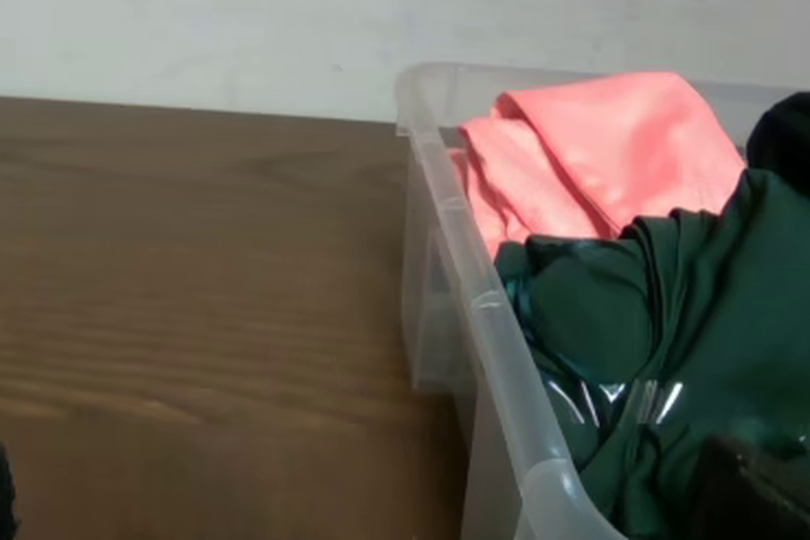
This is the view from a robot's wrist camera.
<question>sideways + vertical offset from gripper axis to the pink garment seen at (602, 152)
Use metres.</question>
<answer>To line the gripper up with the pink garment seen at (602, 152) in its own frame, it should move 0.109 metres right and 0.030 metres down.</answer>
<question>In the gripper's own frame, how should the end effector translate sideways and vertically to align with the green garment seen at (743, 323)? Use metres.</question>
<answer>To line the gripper up with the green garment seen at (743, 323) in its own frame, it should move 0.117 metres right and 0.043 metres down.</answer>
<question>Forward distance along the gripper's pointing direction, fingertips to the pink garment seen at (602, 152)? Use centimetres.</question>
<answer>Approx. 20.5 centimetres.</answer>
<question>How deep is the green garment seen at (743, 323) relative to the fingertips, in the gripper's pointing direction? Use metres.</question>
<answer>Still 0.100 metres.</answer>
